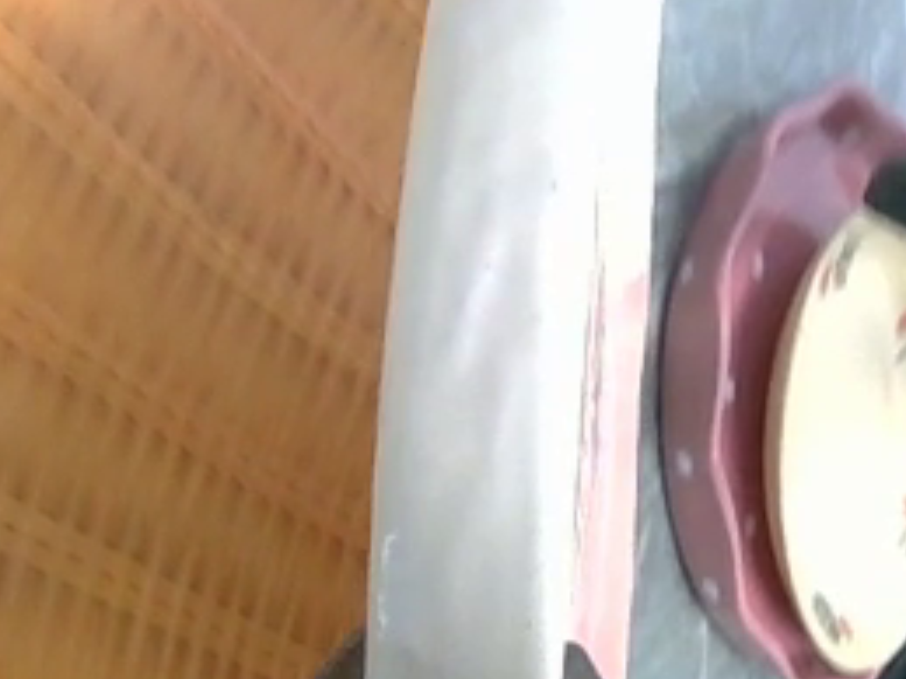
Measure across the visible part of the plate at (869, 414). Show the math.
Physical size ≈ 15.1 cm
Edges: (864, 215), (864, 673)
Size in the image = 673 - 215 = 458 px
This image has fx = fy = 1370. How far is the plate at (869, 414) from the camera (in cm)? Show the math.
Distance = focal length * physical size / size in the image = 1370 * 15.1 / 458 = 45.2 cm
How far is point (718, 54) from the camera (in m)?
0.405
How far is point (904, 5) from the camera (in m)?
0.517
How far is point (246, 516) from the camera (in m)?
0.253
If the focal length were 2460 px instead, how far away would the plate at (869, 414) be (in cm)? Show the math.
Distance = focal length * physical size / size in the image = 2460 * 15.1 / 458 = 81.1 cm
